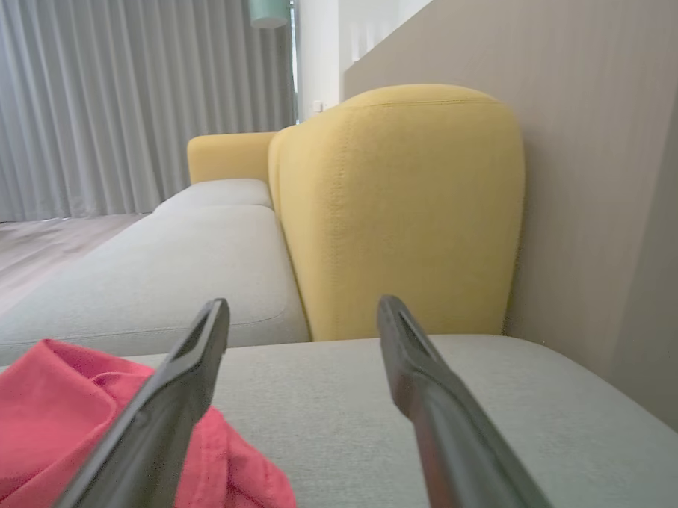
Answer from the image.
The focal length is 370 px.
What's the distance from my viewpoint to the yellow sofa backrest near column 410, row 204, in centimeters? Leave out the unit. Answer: 52.0
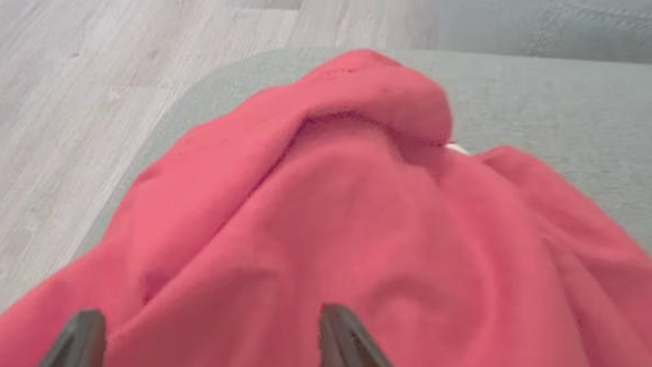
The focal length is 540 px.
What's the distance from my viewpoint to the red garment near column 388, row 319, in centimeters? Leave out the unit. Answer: 12.1
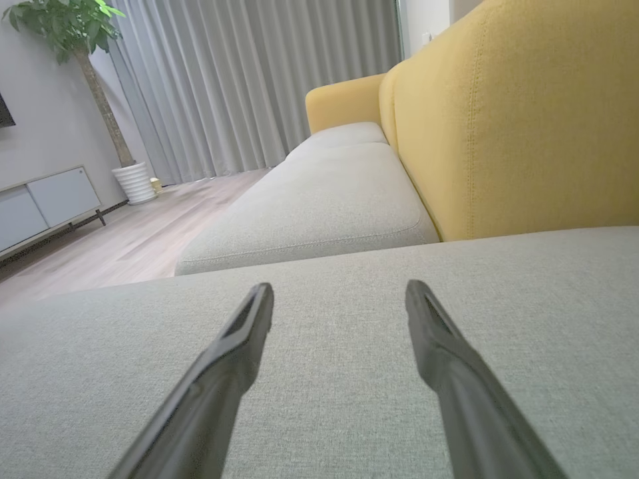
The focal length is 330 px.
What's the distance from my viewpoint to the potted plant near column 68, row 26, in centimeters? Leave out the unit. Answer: 283.3
